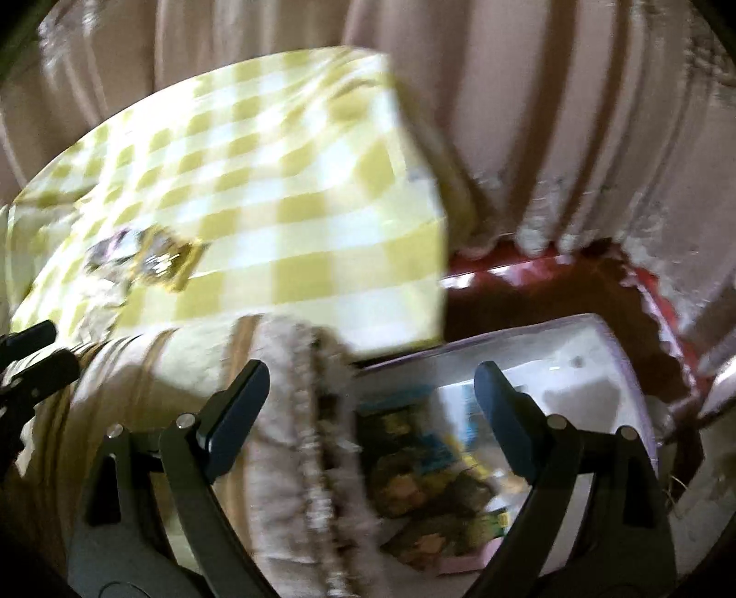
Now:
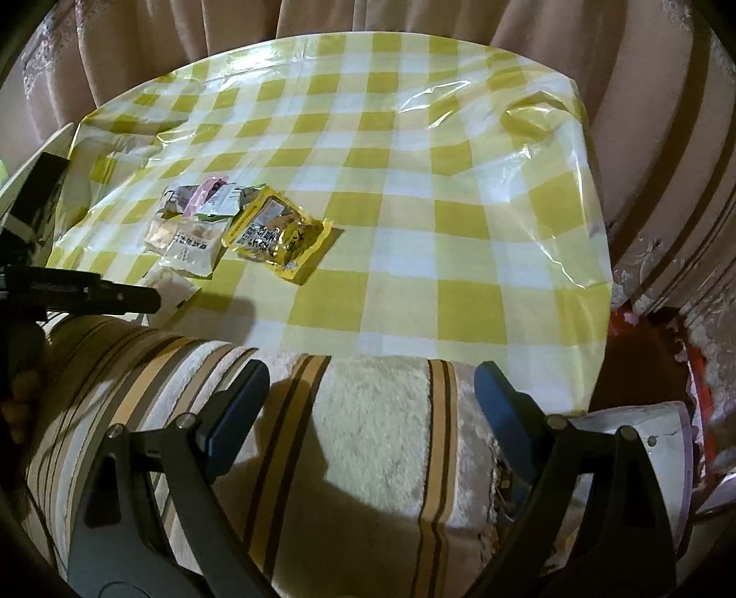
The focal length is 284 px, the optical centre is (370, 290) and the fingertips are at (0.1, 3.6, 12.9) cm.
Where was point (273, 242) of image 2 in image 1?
[160, 267]
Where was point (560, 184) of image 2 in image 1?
[376, 149]
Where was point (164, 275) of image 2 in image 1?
[95, 312]
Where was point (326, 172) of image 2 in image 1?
[202, 201]
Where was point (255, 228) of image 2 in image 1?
[148, 259]
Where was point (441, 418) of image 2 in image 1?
[236, 352]
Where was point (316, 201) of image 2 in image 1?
[192, 227]
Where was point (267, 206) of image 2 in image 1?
[156, 240]
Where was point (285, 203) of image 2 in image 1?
[168, 234]
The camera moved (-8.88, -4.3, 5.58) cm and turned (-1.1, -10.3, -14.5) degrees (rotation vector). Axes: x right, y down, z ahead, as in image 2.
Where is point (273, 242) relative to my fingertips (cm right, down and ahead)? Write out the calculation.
Match in image 1: (160, 267)
Lens distortion: too large to triangulate
Depth by eye ≈ 23.3 cm
Right of the camera ≈ -8.4 cm
Down from the camera ≈ -4.1 cm
Offset = (right, down, depth) - fingertips = (-8.4, -4.1, 23.3) - (0.1, 3.6, 12.9) = (-8.5, -7.7, 10.4) cm
Between the fingers? no
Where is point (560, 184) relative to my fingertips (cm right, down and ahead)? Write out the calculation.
Match in image 1: (376, 149)
Lens distortion: too large to triangulate
Depth by eye ≈ 21.8 cm
Right of the camera ≈ 18.6 cm
Down from the camera ≈ -10.4 cm
Offset = (right, down, depth) - fingertips = (18.6, -10.4, 21.8) - (0.1, 3.6, 12.9) = (18.5, -14.0, 8.9) cm
Between the fingers? no
